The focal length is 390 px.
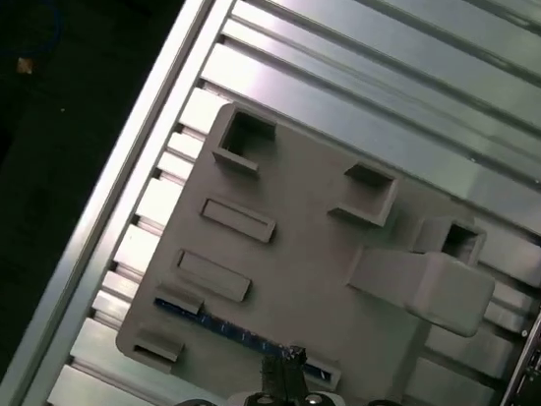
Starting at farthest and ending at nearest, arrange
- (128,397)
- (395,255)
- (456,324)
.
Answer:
(128,397) > (395,255) > (456,324)

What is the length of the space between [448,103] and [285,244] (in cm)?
17.4

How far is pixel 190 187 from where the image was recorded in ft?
0.974

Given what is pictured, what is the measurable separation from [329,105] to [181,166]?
0.126 m

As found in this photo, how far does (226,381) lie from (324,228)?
137 millimetres

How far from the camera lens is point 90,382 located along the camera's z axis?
28.7cm

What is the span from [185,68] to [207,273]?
0.163m

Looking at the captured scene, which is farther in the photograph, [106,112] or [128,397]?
[106,112]

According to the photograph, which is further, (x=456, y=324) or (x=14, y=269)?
(x=14, y=269)

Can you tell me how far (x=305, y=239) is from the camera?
11.72 inches

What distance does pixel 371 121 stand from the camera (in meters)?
0.315

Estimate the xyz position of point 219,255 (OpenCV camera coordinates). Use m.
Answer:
(-0.038, 0.039, 0.293)

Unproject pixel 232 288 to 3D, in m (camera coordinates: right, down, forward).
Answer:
(-0.028, 0.062, 0.282)

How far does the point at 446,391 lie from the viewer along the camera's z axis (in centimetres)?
30.2

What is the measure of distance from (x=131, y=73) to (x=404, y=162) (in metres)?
1.022

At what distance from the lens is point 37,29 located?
3.706ft

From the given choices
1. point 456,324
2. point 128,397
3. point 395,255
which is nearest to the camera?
point 456,324

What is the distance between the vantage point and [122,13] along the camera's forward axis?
45.05 inches

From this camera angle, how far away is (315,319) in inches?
11.55

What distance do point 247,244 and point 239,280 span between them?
2.9 cm

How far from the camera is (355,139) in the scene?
0.313m

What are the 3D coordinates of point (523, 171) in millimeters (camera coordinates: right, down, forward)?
(204, -25, 319)

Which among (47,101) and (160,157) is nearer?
(160,157)
